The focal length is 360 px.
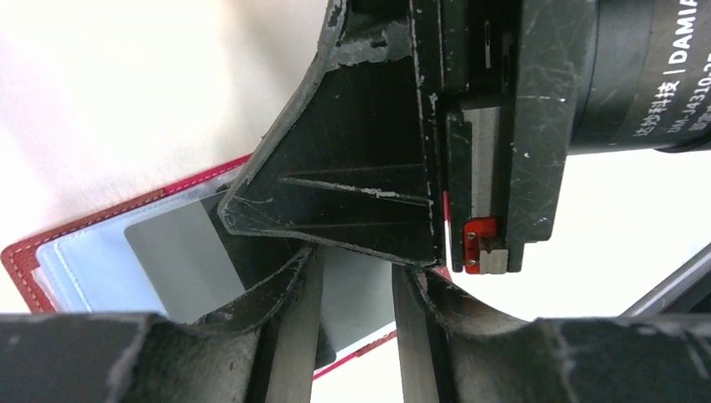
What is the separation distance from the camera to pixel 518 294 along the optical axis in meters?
0.194

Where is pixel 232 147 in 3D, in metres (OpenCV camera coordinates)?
(-0.054, -0.023, 0.152)

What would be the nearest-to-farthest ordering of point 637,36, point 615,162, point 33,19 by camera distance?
1. point 637,36
2. point 33,19
3. point 615,162

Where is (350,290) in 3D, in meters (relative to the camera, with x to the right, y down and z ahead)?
(-0.005, 0.038, 0.156)

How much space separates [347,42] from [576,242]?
0.189 m

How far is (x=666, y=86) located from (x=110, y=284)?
0.175m

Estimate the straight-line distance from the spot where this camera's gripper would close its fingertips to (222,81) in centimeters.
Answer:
8.8

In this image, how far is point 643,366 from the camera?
3.0 centimetres

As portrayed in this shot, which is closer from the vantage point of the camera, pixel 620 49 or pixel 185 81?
pixel 620 49

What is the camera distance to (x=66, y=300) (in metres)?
0.135

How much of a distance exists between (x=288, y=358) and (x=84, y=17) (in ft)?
0.489

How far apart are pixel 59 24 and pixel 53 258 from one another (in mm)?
87

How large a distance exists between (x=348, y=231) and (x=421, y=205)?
2.7 cm

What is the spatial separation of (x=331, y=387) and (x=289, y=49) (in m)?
0.154

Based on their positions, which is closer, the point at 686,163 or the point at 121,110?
the point at 121,110

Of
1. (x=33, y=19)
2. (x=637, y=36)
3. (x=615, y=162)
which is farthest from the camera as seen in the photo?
(x=615, y=162)

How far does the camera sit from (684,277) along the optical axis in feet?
0.745

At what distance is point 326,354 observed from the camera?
6.25 inches

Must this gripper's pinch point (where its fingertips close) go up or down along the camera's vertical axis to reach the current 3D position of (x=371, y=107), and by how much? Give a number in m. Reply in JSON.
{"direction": "up", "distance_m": 0.042}

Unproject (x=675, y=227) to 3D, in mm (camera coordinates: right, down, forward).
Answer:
(197, 15, 224)

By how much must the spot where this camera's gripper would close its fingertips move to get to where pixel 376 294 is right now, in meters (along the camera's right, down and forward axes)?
(0.009, 0.022, 0.011)

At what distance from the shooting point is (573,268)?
204mm

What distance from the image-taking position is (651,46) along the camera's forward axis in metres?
0.064

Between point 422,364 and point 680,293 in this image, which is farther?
point 680,293

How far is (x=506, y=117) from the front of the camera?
0.068 meters

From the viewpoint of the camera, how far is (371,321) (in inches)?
6.45

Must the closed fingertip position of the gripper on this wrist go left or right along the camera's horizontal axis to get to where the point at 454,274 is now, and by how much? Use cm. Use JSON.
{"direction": "right", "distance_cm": 4.9}
